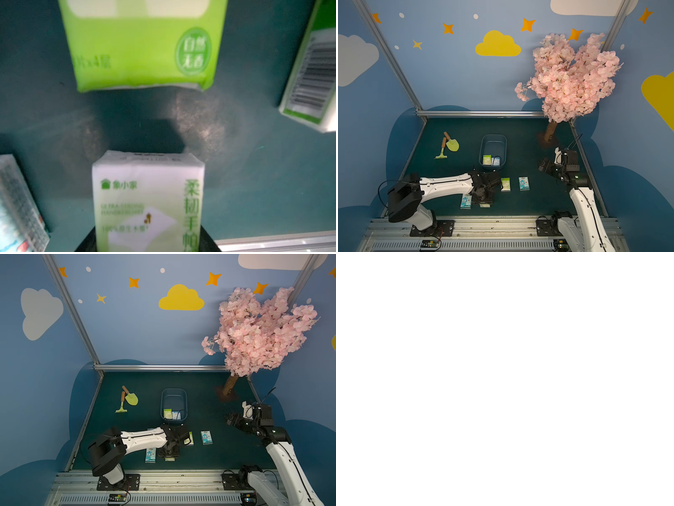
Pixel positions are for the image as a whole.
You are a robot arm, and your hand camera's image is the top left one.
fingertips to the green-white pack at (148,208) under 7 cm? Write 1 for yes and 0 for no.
1

